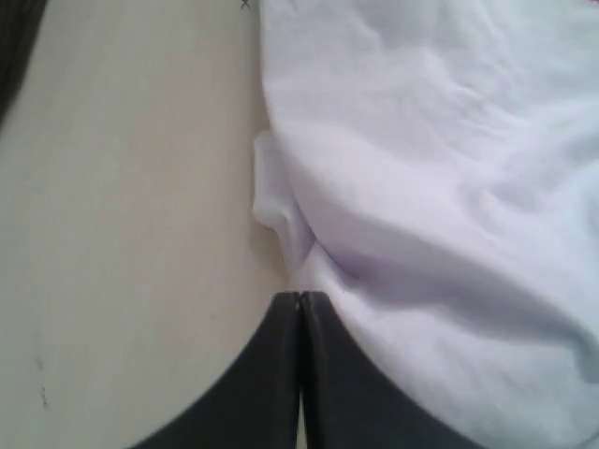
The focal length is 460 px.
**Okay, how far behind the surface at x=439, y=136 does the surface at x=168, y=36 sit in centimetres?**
4.6

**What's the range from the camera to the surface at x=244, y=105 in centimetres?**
30.6

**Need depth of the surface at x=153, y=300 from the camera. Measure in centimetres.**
32.6

